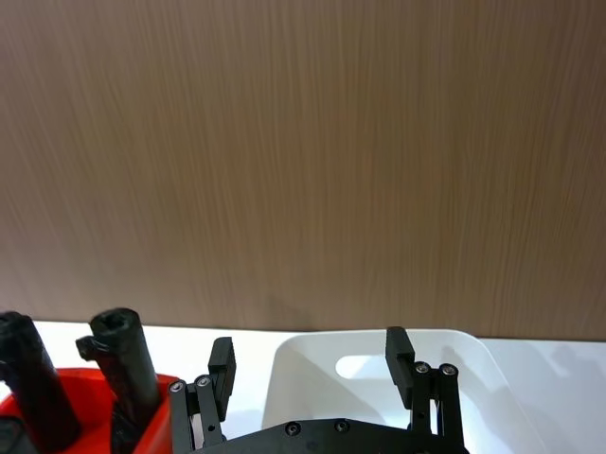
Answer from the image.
From the camera, the surface at <415, 257> is more distant than the surface at <212, 56> by 0.069 m.
Between the surface at <29, 216> and the surface at <100, 126>, the lens is nearest to the surface at <100, 126>.
In the real scene, the surface at <415, 257> and the surface at <29, 216> are separated by 0.544 m, point to point.
The z-distance from the camera to the surface at <573, 26> is 0.347 m.
The estimated depth of the surface at <332, 285> from the camera is 0.510 m.
Going straight from the surface at <332, 285> to the surface at <100, 126> covers 0.360 m.
The vector from the surface at <141, 405> to the surface at <573, 26> has a length of 0.537 m.
